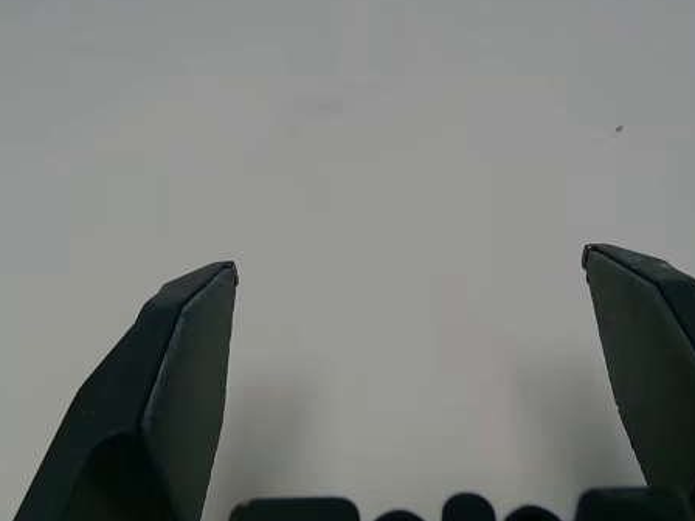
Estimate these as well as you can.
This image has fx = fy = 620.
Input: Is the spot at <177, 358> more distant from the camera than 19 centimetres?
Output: no
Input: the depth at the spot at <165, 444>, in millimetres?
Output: It's roughly 82 millimetres from the lens.
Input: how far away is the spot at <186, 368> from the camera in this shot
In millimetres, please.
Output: I'd estimate 94 millimetres.
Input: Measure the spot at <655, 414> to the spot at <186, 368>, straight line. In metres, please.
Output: Approximately 0.072 metres.
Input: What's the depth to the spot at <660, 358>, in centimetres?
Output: Looks like 9.1 centimetres.
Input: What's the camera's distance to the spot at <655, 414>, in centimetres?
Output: 9.2 centimetres from the camera.
